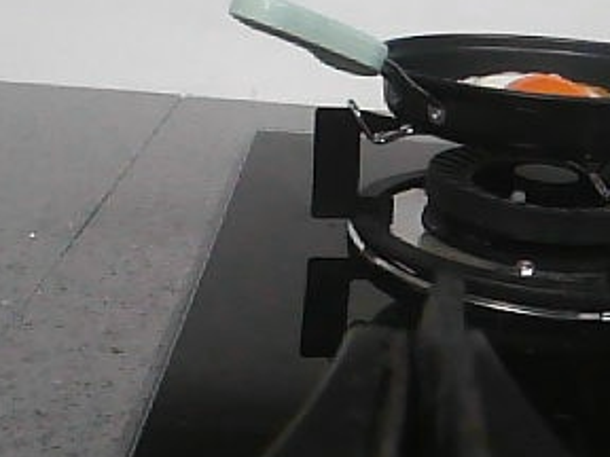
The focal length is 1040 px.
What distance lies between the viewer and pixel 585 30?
0.712 m

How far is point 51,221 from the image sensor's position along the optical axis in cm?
49.5

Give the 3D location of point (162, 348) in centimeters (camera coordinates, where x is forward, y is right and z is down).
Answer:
(37.8, -5.0, 4.2)

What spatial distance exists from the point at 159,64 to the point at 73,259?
315mm

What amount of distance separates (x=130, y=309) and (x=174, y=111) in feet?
1.043

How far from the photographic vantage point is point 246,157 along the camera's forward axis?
601 mm

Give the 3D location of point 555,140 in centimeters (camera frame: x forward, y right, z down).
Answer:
(38.4, 9.5, -3.3)

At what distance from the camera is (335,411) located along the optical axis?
0.328ft

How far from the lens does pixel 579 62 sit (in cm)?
51.4

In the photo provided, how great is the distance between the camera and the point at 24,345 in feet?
1.232

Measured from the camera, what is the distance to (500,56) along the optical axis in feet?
1.697

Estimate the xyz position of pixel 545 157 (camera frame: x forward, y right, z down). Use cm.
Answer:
(39.6, 9.3, -2.7)

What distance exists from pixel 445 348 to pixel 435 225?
337 mm

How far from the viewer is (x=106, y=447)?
31.7cm

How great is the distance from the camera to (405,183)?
50.9cm
